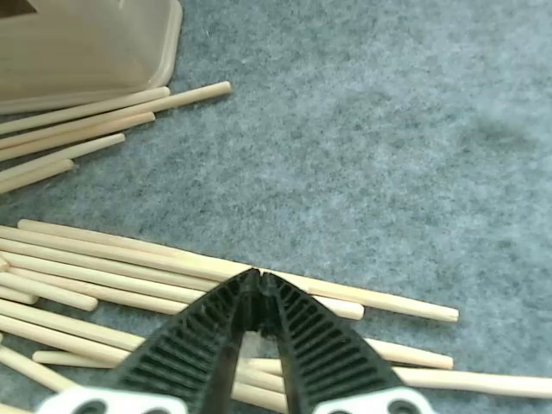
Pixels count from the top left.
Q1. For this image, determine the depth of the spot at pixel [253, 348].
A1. It's 143 mm away.

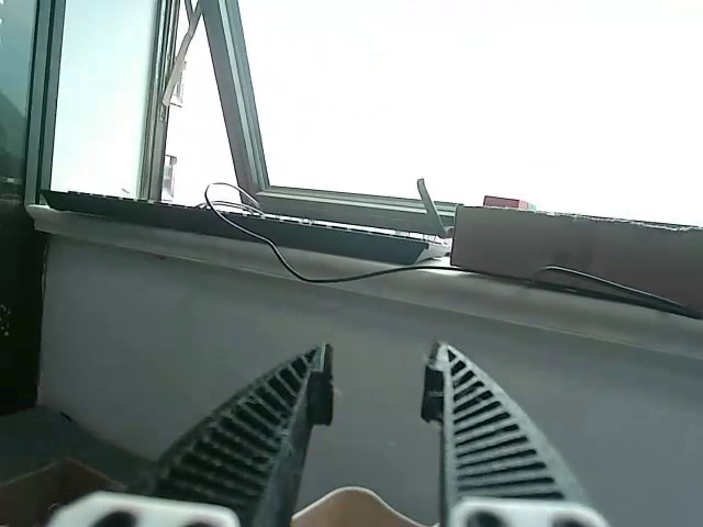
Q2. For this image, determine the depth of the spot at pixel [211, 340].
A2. It's 538 mm away.

